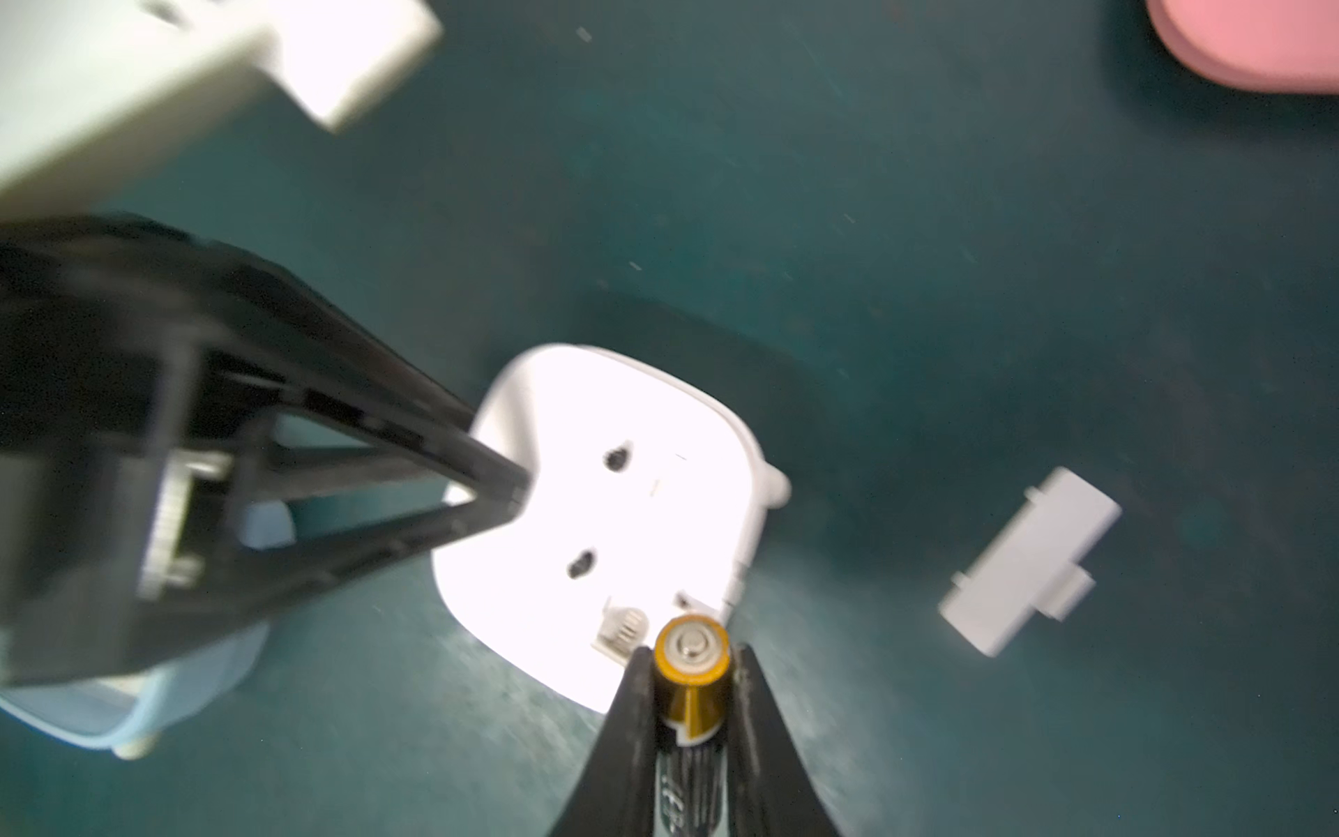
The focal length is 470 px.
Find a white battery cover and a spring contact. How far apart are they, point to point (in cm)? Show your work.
White battery cover: at (1030, 557), depth ~ 14.8 cm
Spring contact: at (623, 626), depth ~ 13.5 cm
Difference in the image plane ~ 12.8 cm
Depth difference = 14.8 - 13.5 = 1.3 cm
Total distance = sqrt(difference in the image plane**2 + depth difference**2) = sqrt(12.8**2 + 1.3**2) = 12.9 cm
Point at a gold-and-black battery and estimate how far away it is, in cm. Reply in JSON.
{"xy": [692, 670], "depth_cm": 7.5}
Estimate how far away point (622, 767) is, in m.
0.068
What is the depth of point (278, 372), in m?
0.087
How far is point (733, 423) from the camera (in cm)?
13.9
